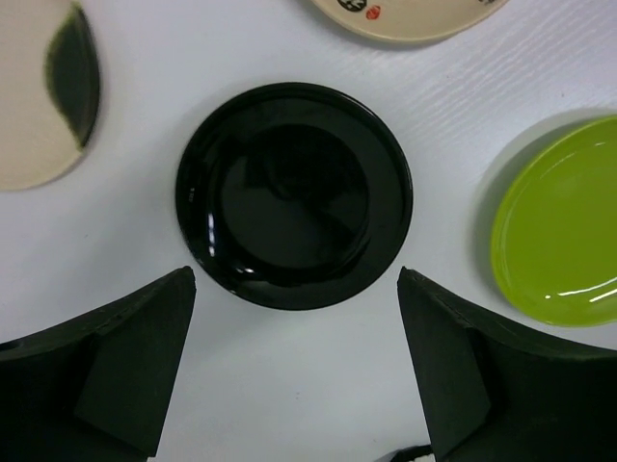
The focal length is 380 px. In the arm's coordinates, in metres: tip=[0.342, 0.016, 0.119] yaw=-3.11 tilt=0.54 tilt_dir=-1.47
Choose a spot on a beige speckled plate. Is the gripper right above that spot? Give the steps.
Beige speckled plate: at (403, 21)
Going straight down, the gripper lands at: (308, 206)
Gap right in the picture ≈ 0.054 m
Gap up in the picture ≈ 0.108 m
Picture right, in the arm's axes = (cos(yaw), sin(yaw)) = (cos(-3.11), sin(-3.11)) = (-1.000, -0.032)
Picture up, in the arm's axes = (-sin(yaw), cos(yaw)) = (0.032, -1.000)
Move = gap right × picture right + gap up × picture up = 0.054 × (-1.000, -0.032) + 0.108 × (0.032, -1.000) = (-0.051, -0.110) m
Target = tip + move = (0.342, 0.016) + (-0.051, -0.110) = (0.291, -0.094) m
Length of the move = √((-0.051)² + (-0.110)²) = 0.121 m
Lined up (within 0.02 m)? 0.121 ≥ 0.02, so no
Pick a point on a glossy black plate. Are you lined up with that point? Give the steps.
Glossy black plate: at (294, 196)
Going straight down, the gripper lands at: (308, 206)
Gap right in the picture ≈ -0.009 m
Gap up in the picture ≈ 0.006 m
Picture right, in the arm's axes = (cos(yaw), sin(yaw)) = (cos(-3.11), sin(-3.11)) = (-1.000, -0.032)
Picture up, in the arm's axes = (-sin(yaw), cos(yaw)) = (0.032, -1.000)
Move = gap right × picture right + gap up × picture up = -0.009 × (-1.000, -0.032) + 0.006 × (0.032, -1.000) = (0.009, -0.006) m
Target = tip + move = (0.342, 0.016) + (0.009, -0.006) = (0.351, 0.010) m
Length of the move = √(0.009² + (-0.006)²) = 0.011 m
Lined up (within 0.02 m)? 0.011 < 0.02, so yes
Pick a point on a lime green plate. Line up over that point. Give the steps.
Lime green plate: at (553, 244)
Going straight down, the gripper lands at: (308, 206)
Gap right in the picture ≈ 0.171 m
Gap up in the picture ≈ -0.030 m
Picture right, in the arm's axes = (cos(yaw), sin(yaw)) = (cos(-3.11), sin(-3.11)) = (-1.000, -0.032)
Picture up, in the arm's axes = (-sin(yaw), cos(yaw)) = (0.032, -1.000)
Move = gap right × picture right + gap up × picture up = 0.171 × (-1.000, -0.032) + (-0.030) × (0.032, -1.000) = (-0.172, 0.025) m
Target = tip + move = (0.342, 0.016) + (-0.172, 0.025) = (0.170, 0.041) m
Length of the move = √((-0.172)² + 0.025²) = 0.174 m
Lined up before moving (within 0.02 m)? 0.174 ≥ 0.02, so no
